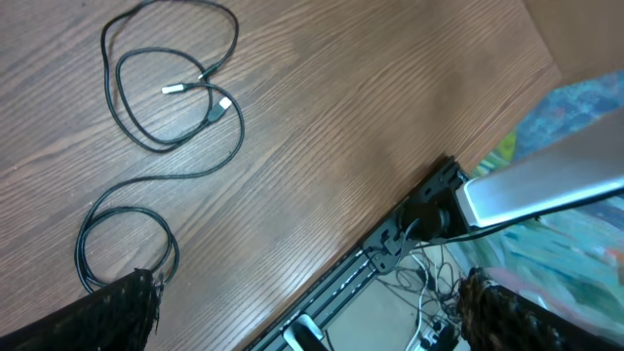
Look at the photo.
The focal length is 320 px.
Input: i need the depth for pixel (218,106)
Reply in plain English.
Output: 0.448 m from the camera.
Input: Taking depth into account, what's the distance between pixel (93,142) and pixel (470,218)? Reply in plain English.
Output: Approximately 0.475 m.
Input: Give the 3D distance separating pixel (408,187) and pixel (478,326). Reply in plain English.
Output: About 0.490 m, straight-line.
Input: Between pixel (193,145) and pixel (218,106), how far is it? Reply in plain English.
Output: 0.065 m
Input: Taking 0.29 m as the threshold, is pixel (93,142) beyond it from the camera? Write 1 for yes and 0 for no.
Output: 1
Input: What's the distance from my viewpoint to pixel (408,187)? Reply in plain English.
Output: Around 0.563 m.
